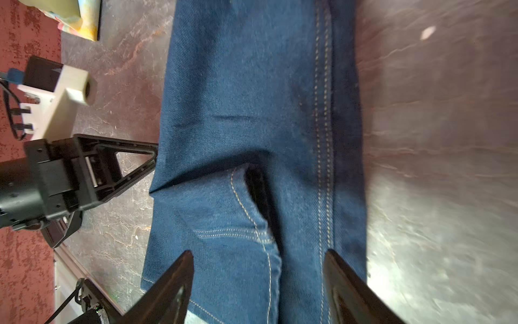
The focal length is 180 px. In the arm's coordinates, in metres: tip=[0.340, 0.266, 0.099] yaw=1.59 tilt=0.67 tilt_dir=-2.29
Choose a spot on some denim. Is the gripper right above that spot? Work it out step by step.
Denim: at (263, 41)
Going straight down, the gripper lands at: (304, 214)
Error right in the picture ≈ -0.022 m
Error up in the picture ≈ 0.134 m
Picture right, in the arm's axes = (cos(yaw), sin(yaw)) = (cos(1.59), sin(1.59)) = (-0.019, 1.000)
Picture up, in the arm's axes = (-sin(yaw), cos(yaw)) = (-1.000, -0.019)
Move = error right · picture right + error up · picture up = -0.022 · (-0.019, 1.000) + 0.134 · (-1.000, -0.019) = (-0.134, -0.025) m
Target = tip + move = (0.340, 0.266) + (-0.134, -0.025) = (0.206, 0.241) m
Length of the move = √((-0.134)² + (-0.025)²) = 0.136 m
Lined up (within 0.02 m)? 0.136 ≥ 0.02, so no
